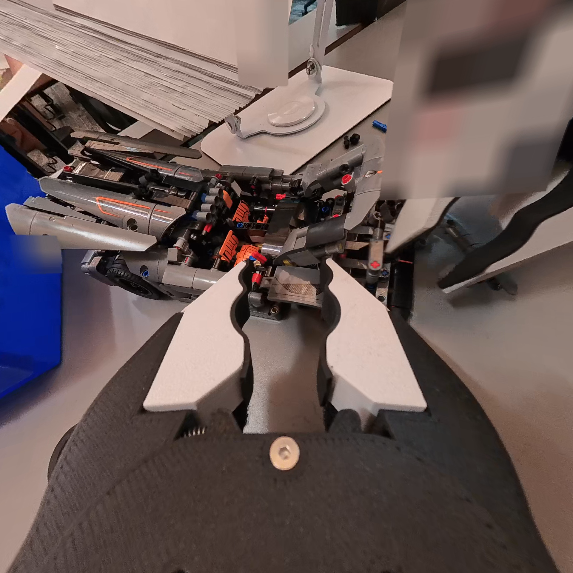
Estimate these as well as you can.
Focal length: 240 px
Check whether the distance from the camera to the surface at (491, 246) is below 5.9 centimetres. No.
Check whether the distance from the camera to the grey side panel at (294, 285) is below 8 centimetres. No.
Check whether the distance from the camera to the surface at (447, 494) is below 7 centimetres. Yes.
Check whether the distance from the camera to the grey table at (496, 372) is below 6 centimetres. No.
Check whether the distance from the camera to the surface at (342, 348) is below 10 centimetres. Yes.
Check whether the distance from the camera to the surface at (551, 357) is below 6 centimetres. No.
